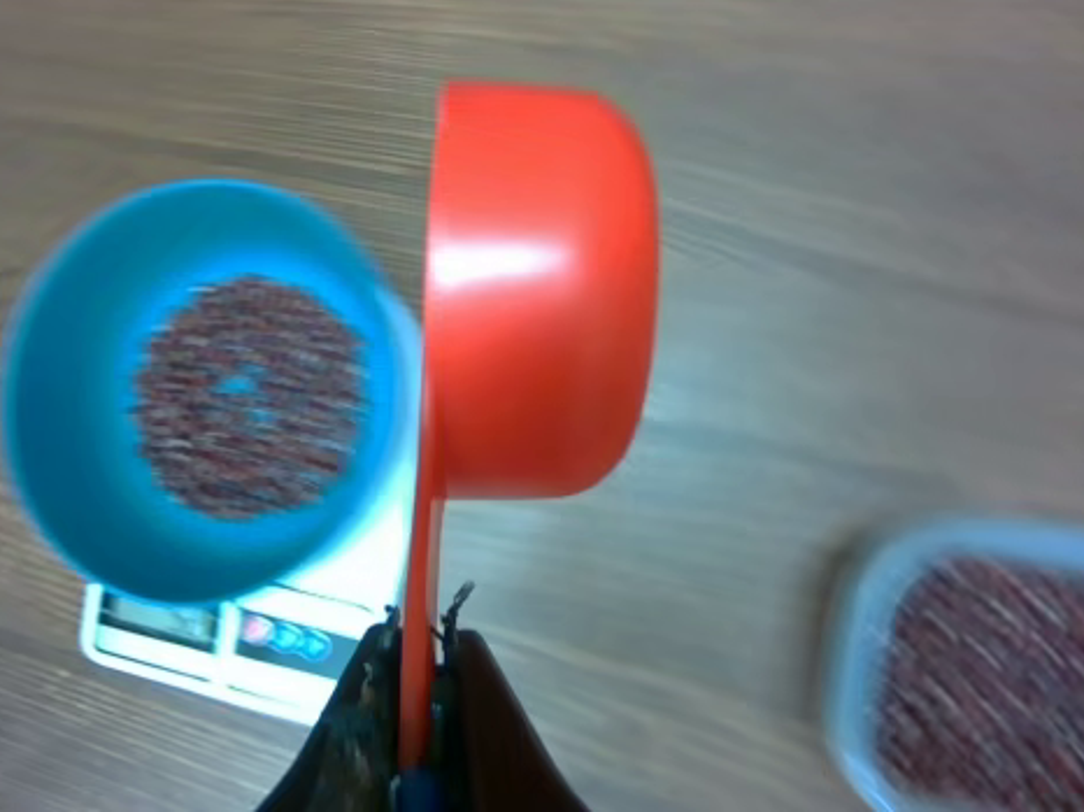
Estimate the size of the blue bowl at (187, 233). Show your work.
Actual size ≈ 16.4 cm
Opposite edges: (154, 189), (244, 591)
Size in pixels = √((244 - 154)² + (591 - 189)²) = 412 px
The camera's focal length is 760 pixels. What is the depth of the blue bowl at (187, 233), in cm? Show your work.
Depth = focal length × actual size / size in pixels = 760 × 16.4 / 412 = 30.3 cm
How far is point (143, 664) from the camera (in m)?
0.370
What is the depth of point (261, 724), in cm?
37.3
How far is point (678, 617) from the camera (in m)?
0.349
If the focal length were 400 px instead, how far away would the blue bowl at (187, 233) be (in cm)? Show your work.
Depth = focal length × actual size / size in pixels = 400 × 16.4 / 412 = 15.9 cm
